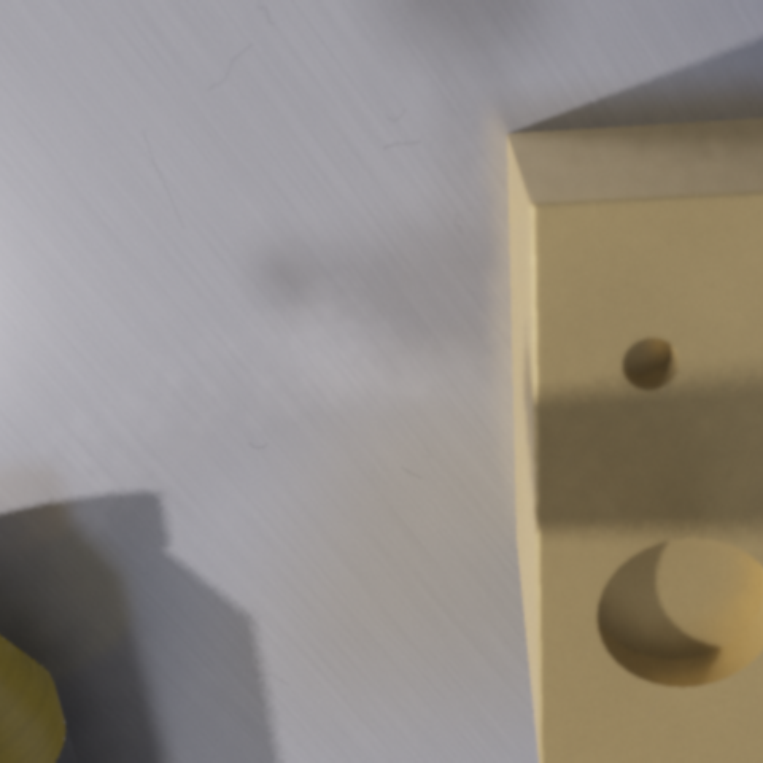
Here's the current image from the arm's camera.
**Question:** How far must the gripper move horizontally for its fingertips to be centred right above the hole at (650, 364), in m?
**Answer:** About 0.05 m.

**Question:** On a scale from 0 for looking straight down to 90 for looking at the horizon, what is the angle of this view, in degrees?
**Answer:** About 22°.

